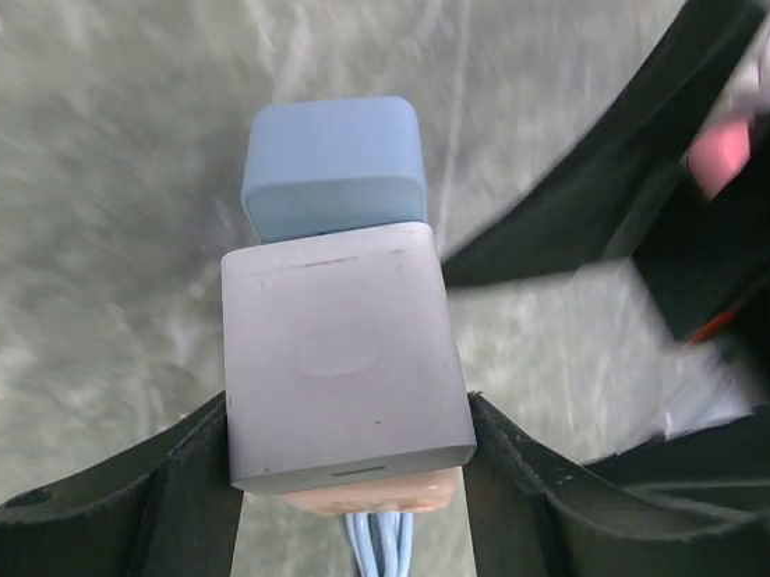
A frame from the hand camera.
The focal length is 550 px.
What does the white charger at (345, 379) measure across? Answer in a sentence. A grasp on the white charger at (345, 379) requires a jaw opening of about 5.2 centimeters.
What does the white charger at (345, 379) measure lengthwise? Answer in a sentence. The span of the white charger at (345, 379) along its longest direction is 9.0 centimeters.
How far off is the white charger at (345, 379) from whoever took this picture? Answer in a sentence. The white charger at (345, 379) lies at roughly 11.7 centimeters from the camera.
